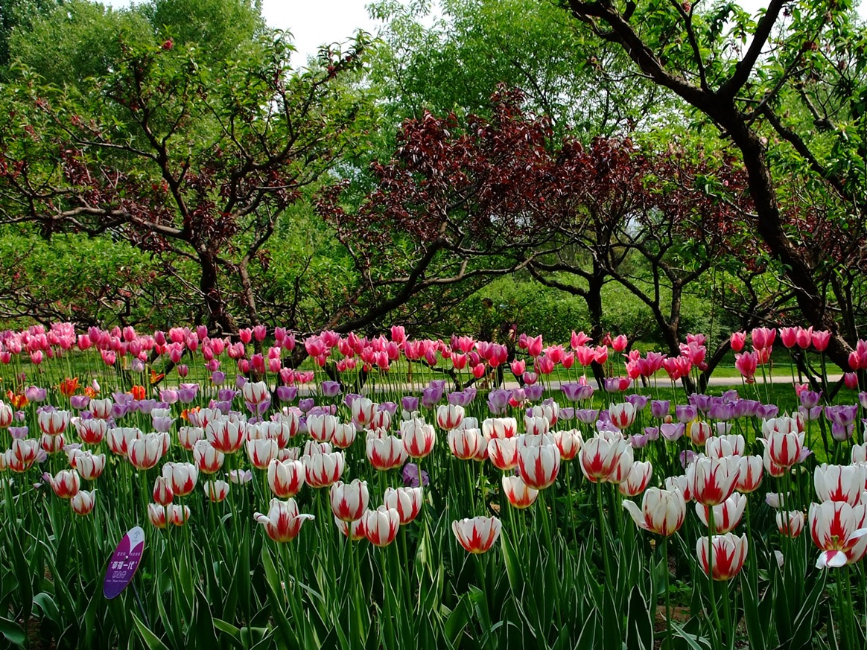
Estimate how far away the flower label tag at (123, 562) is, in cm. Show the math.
Edge pixels: (139, 526), (107, 598)
Real size ≈ 19.0 cm
Size in the image = √((139 − 107)² + (598 − 526)²) = 79 px
Focal length ≈ 870 px
Depth = focal length × real size ÷ size in the image = 870 × 19.0 ÷ 79 = 209.2 cm
